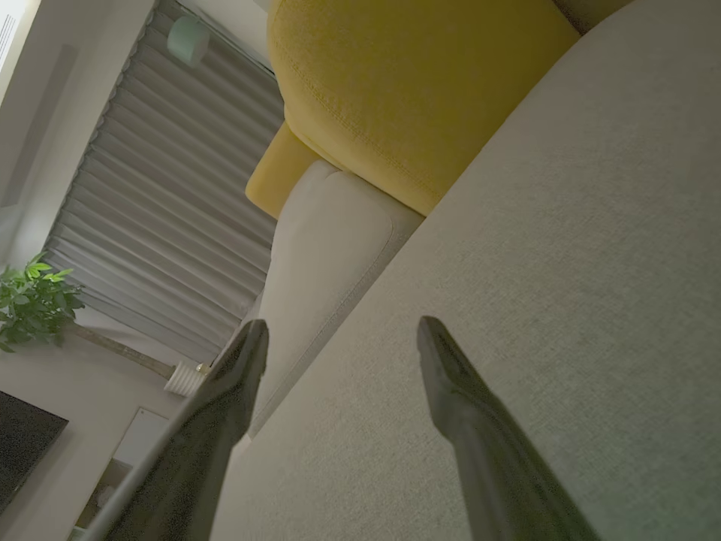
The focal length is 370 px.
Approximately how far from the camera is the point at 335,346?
0.445m

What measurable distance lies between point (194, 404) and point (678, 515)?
0.545 ft

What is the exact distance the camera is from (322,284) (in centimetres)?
72.0

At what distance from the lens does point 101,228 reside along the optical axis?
11.847ft

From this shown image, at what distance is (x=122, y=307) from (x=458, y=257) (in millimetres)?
4493

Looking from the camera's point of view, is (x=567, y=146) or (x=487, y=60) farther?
(x=487, y=60)

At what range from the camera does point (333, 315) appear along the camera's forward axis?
25.76 inches

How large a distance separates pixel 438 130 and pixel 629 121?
29.7cm

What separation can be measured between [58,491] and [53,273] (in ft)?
6.153

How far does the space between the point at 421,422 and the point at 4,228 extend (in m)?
4.651

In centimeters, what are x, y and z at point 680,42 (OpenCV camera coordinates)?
(21.5, -15.3, 26.1)

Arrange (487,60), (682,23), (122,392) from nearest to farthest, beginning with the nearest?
1. (682,23)
2. (487,60)
3. (122,392)

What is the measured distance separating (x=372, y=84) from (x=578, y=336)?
421 millimetres

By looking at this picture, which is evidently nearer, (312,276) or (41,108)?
(312,276)

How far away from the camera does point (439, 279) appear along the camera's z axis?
326mm

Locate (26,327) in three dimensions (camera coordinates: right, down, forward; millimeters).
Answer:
(-2819, 469, 2869)

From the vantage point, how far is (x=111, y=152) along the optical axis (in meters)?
3.436

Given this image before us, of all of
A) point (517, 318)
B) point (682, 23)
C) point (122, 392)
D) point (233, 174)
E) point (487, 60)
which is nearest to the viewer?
point (517, 318)

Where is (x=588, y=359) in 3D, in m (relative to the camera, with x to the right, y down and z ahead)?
(0.110, 0.043, 0.182)

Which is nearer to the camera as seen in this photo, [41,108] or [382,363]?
[382,363]

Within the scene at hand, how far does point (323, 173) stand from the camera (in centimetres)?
191.3

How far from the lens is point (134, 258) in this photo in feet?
12.307

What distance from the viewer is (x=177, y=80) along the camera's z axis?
3.358 meters
